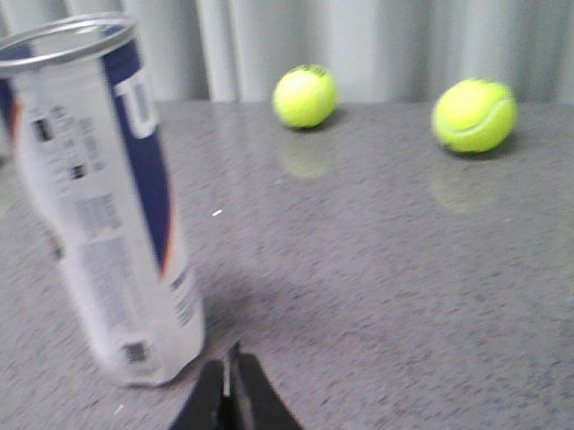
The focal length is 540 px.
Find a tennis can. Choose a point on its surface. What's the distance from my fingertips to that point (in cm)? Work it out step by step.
Where the fingertips would meet: pixel (234, 397), depth ≈ 11.7 cm
Tennis can: pixel (67, 79), depth ≈ 22.6 cm
Ahead = object depth − fingertip depth = 22.6 − 11.7 = 10.9 cm
Right of the fingertips ≈ -6.7 cm
Down from the fingertips ≈ -10.3 cm
Total distance = √(ahead² + right² + down²) = √(10.9² + (-6.7)² + (-10.3)²) = 16.4 cm
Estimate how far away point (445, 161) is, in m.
0.51
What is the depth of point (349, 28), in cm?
61.7
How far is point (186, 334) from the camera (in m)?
0.33
